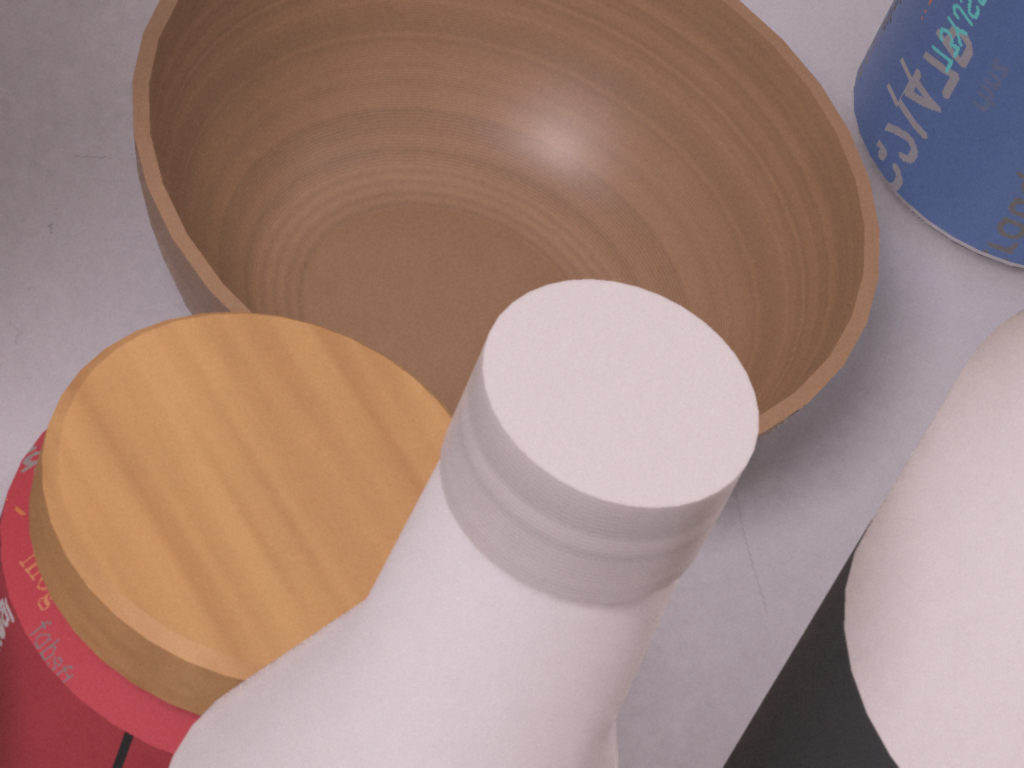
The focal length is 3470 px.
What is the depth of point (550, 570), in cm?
35.9
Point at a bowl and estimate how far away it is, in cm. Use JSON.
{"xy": [505, 173], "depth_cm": 69.4}
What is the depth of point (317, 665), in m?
0.402
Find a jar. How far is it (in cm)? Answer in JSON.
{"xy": [196, 526], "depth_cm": 50.0}
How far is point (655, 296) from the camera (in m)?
0.370
